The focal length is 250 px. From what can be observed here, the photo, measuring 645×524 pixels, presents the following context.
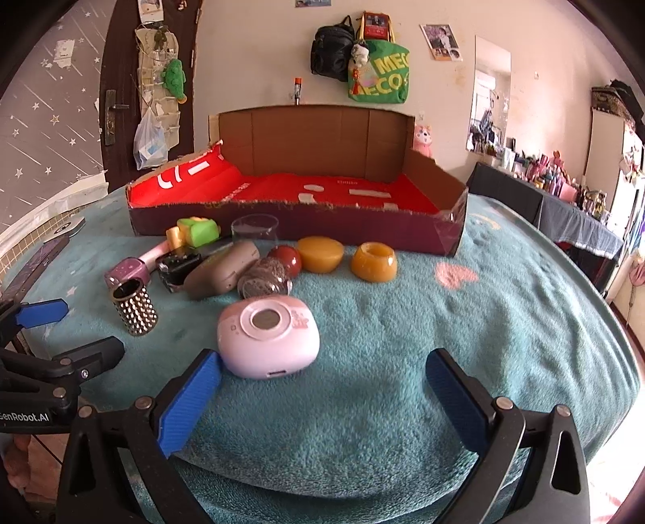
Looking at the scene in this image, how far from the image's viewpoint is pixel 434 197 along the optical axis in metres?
0.261

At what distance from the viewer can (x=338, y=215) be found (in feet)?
0.656

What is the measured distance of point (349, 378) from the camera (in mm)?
116

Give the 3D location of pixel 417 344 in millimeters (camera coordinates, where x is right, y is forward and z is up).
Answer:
(55, 135, -38)

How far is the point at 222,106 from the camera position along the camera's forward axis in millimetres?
1151

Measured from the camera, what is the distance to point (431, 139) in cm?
121.9

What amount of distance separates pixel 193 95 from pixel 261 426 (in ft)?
5.828

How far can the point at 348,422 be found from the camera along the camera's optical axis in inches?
3.81

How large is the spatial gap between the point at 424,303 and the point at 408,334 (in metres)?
0.035

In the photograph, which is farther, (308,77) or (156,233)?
(308,77)

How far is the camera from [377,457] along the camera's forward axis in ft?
0.270

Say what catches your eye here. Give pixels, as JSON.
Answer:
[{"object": "cluttered dark table", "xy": [564, 210]}, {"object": "door", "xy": [121, 81]}]

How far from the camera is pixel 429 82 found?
99.7 centimetres

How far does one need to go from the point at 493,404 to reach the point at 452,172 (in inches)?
65.15

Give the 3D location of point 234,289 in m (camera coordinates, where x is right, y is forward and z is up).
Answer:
(-0.063, 0.168, -0.007)

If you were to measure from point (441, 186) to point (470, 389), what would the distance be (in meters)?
0.234

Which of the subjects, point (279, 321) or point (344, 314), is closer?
point (279, 321)

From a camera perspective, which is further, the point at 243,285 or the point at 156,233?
the point at 156,233
